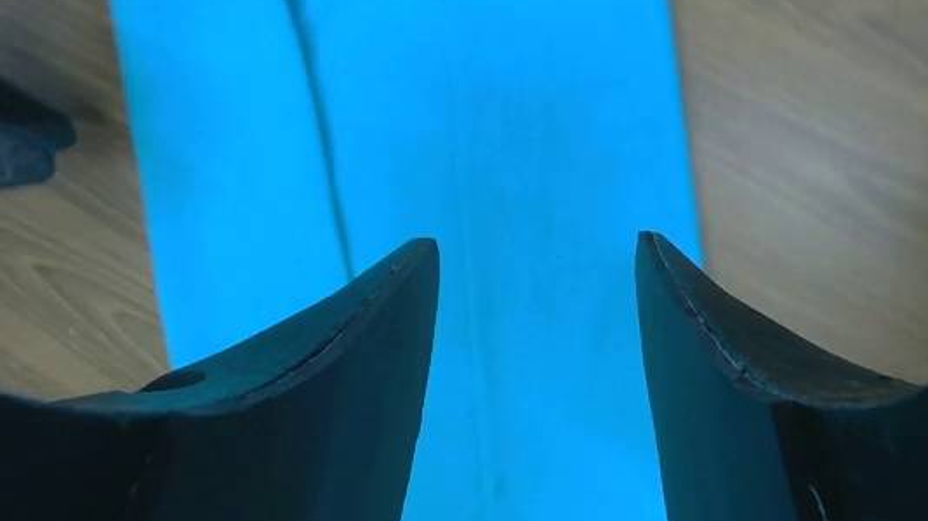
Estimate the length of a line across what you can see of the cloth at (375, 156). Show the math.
Physical span ≈ 23.9 cm
Edge pixels: (142, 185), (682, 118)
Span in pixels = √((682 - 142)² + (185 - 118)²) = 544 px
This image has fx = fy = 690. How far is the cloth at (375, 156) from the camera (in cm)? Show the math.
Depth = focal length × physical span / span in pixels = 690 × 23.9 / 544 = 30.3 cm
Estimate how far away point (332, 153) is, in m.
0.294
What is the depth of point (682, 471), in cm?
9.6
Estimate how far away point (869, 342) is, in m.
0.269
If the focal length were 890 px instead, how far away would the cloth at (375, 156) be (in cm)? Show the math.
Depth = focal length × physical span / span in pixels = 890 × 23.9 / 544 = 39.1 cm
